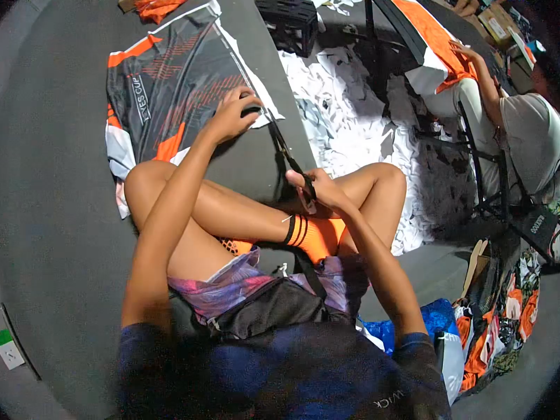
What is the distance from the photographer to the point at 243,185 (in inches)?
18.82

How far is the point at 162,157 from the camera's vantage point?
0.430 meters

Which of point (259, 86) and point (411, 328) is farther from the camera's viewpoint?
point (259, 86)

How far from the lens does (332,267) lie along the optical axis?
43.3cm

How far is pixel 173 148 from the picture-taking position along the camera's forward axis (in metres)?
0.439

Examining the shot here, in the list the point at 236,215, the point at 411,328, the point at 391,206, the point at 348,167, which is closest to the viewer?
the point at 411,328

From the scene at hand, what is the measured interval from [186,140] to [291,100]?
27.7 cm

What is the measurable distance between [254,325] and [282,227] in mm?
200

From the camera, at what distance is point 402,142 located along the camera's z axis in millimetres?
905

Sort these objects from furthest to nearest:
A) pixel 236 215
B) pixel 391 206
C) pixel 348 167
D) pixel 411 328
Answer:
pixel 348 167 → pixel 391 206 → pixel 236 215 → pixel 411 328

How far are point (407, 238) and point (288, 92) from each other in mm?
842

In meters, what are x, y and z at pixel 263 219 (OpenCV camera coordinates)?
(-0.032, 0.019, 0.419)

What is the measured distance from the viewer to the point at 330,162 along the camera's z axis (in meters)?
0.821

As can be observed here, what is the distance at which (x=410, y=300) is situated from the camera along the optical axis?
0.994ft

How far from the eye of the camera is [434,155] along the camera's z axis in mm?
908

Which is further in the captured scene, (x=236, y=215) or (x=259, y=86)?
(x=259, y=86)

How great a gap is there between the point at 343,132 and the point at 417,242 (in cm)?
63.3

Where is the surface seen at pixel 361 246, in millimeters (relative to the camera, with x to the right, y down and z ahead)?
(154, 69, 383)

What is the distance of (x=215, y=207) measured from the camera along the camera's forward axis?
1.272 feet

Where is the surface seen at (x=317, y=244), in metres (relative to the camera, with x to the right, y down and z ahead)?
(0.081, 0.074, 0.455)

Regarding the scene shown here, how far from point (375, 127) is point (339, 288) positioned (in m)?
0.786

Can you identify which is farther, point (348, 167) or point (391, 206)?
point (348, 167)

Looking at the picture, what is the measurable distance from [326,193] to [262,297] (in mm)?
231
